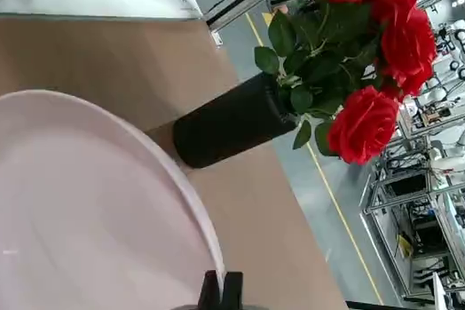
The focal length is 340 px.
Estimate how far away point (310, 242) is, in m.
0.841
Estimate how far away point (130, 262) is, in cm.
18.7
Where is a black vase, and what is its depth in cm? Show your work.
Pixel: (234, 121)
Edge pixels: (216, 98), (244, 150)
Size in the image = √((244 - 216)² + (150 - 98)²) = 59 px
True size ≈ 9.1 cm
Distance = focal length × true size / size in the image = 340 × 9.1 / 59 = 52.4 cm
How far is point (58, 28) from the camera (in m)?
0.450
